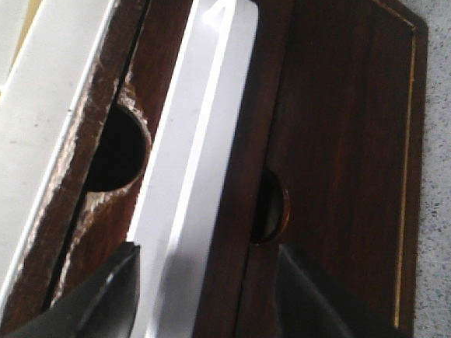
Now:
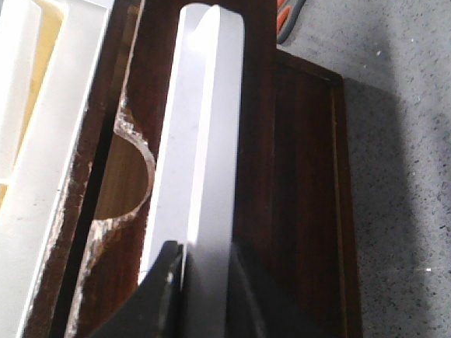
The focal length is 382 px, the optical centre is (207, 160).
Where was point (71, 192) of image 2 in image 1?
[87, 115]
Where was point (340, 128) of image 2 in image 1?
[414, 86]
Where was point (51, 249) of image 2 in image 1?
[54, 191]
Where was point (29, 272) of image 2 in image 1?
[22, 216]
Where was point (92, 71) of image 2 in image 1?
out of view
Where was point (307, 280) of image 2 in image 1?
[365, 265]
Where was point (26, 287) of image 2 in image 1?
[15, 237]
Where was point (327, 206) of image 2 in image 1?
[394, 178]
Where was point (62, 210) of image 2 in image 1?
[73, 139]
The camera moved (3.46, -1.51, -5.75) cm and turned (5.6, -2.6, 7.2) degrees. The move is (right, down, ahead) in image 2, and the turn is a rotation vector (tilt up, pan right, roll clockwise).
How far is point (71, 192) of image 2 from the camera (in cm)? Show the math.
In image 1: (87, 115)
Lens distortion: small
With the camera's turn undone = (87, 115) rotated by (-5.6, 2.6, -7.2) degrees = (104, 167)
Disparity in x = 104 - 71 = 33 px
Pixels from centre = 104 - 207 = -103 px
Depth = (focal length * move right - pixels from centre * move ahead) / disparity = (382 * 3.46 - (-103) * (-5.75)) / 33 = (1321.72 - 592.25) / 33 = 729.47 / 33 = 22.1 cm
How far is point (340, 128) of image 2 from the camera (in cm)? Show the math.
In image 1: (414, 86)
Lens distortion: small
With the camera's turn undone = (414, 86) rotated by (-5.6, 2.6, -7.2) degrees = (424, 96)
Disparity in x = 424 - 340 = 84 px
Pixels from centre = 424 - 207 = 217 px
Depth = (focal length * move right - pixels from centre * move ahead) / disparity = (382 * 3.46 - 217 * (-5.75)) / 84 = (1321.72 - (-1247.75)) / 84 = 2569.47 / 84 = 30.6 cm
